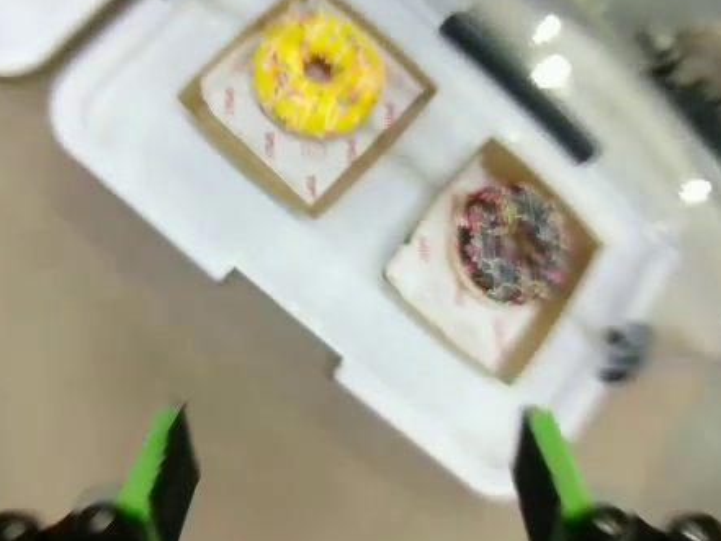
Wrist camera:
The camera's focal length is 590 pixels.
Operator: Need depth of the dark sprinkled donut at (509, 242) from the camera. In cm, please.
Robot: 41.9 cm.
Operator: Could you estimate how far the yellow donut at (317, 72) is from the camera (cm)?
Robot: 40.0 cm.
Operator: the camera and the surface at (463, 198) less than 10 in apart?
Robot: No.
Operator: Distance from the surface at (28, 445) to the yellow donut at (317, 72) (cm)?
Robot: 33.4 cm.
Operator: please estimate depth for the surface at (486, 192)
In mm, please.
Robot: 428 mm.
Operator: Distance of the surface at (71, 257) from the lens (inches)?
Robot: 14.9 in.
